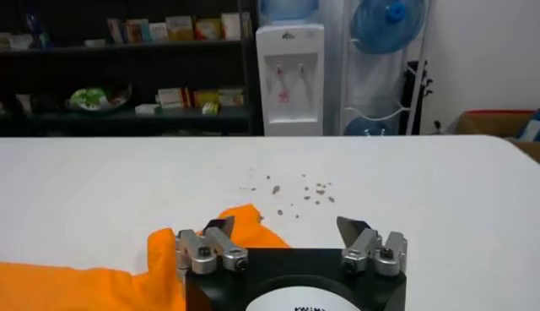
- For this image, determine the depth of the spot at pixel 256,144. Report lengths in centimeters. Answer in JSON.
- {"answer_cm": 46.3}
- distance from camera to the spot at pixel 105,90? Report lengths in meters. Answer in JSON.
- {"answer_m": 1.743}
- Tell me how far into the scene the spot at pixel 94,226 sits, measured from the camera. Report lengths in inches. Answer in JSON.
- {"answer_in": 12.4}
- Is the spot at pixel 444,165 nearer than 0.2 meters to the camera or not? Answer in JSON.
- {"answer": false}
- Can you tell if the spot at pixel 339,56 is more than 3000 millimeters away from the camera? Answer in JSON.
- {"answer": false}
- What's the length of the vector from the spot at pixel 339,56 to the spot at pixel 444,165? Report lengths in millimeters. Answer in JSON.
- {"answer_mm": 1328}
